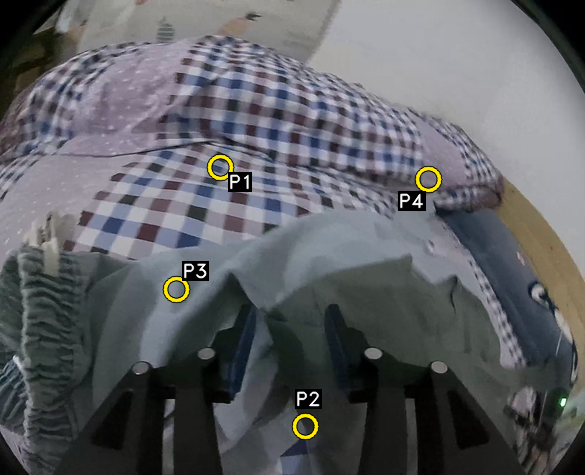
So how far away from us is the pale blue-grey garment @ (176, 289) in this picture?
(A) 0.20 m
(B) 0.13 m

B

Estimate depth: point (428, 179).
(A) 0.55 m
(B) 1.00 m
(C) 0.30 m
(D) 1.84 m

A

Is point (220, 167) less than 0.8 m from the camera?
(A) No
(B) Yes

B

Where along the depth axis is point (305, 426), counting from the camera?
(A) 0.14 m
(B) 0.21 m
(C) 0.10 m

A

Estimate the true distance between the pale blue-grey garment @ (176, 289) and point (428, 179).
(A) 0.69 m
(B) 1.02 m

A

